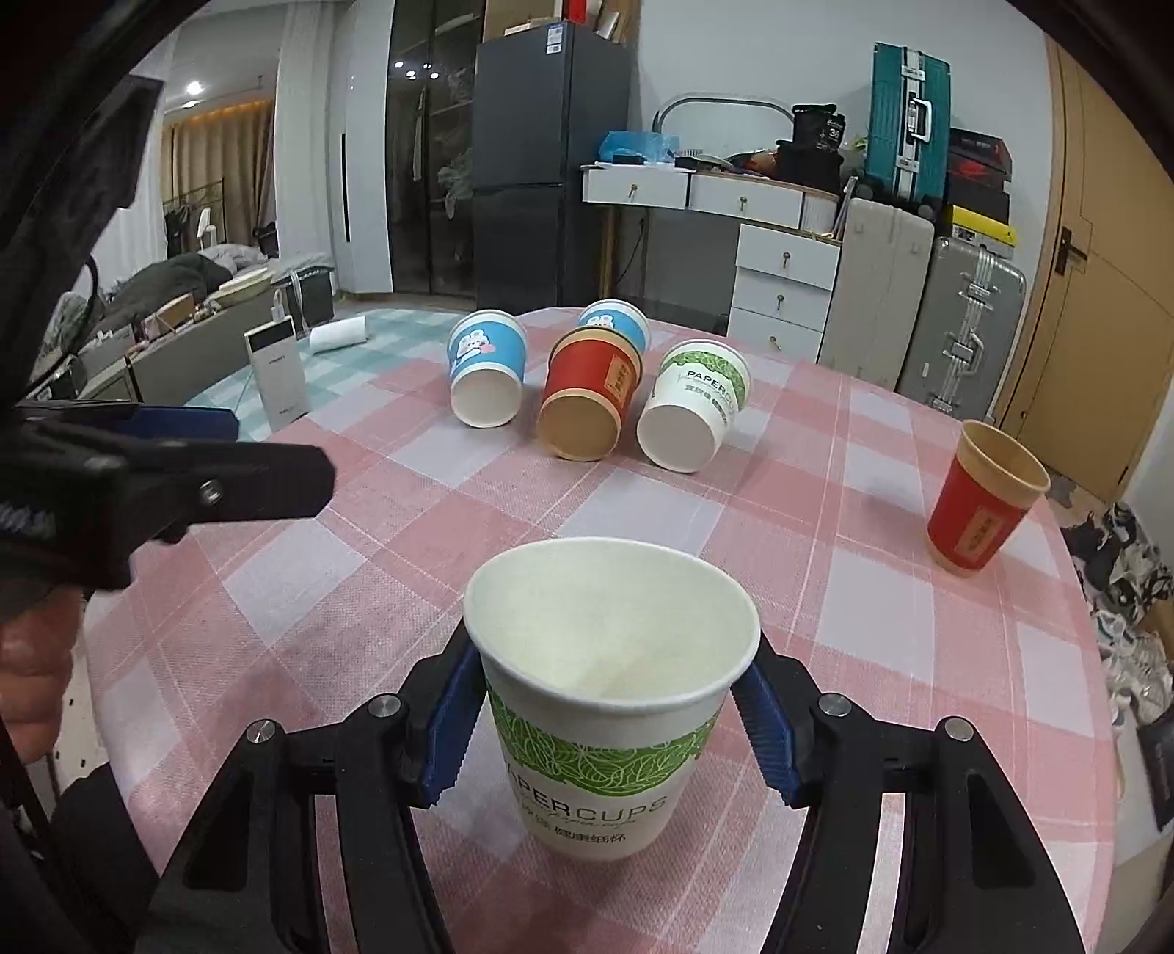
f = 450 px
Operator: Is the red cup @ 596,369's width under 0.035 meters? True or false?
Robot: false
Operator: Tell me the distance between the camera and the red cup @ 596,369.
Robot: 0.290 meters
